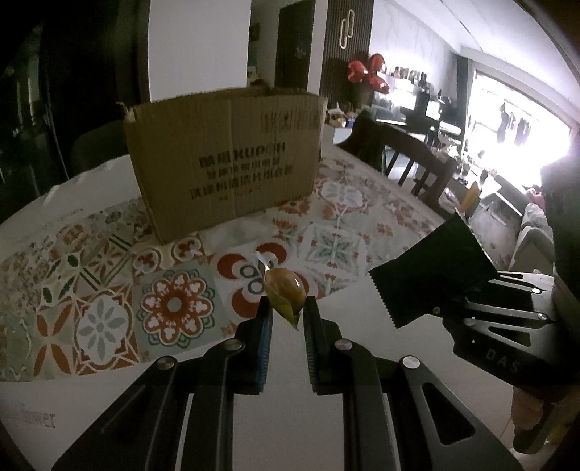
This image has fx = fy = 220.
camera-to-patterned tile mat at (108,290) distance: 18.3 cm
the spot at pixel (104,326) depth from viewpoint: 15.4 cm
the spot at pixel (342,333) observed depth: 17.9 cm
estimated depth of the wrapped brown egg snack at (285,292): 11.1 cm
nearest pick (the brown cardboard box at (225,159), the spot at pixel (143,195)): The spot at pixel (143,195)
